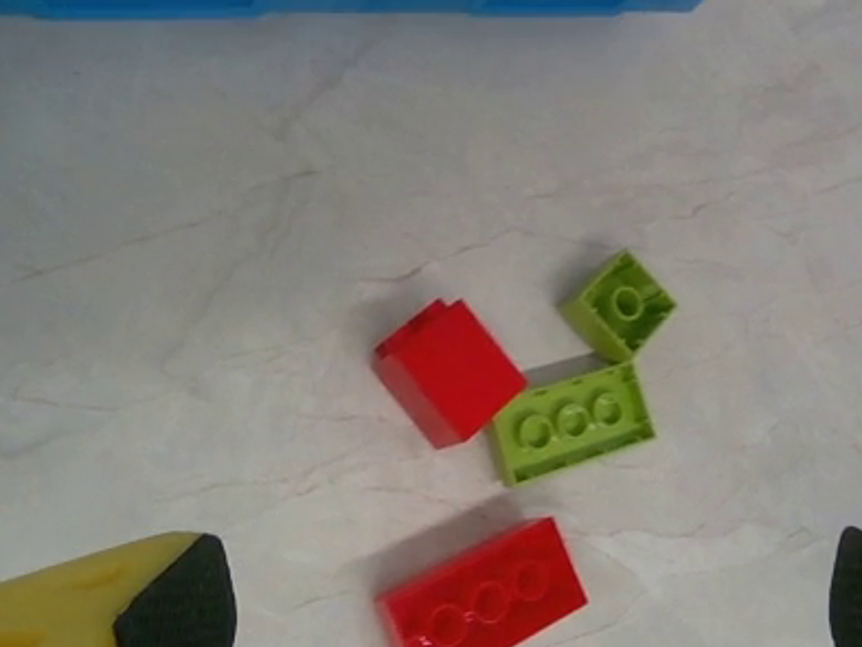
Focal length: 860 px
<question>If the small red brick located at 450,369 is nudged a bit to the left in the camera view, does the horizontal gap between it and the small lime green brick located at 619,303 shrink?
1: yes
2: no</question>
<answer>2</answer>
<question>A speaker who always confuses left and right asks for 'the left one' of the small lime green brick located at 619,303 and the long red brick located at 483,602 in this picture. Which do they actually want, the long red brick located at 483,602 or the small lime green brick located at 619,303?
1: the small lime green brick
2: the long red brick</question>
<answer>1</answer>
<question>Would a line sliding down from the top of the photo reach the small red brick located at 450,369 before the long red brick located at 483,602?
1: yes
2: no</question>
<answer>1</answer>
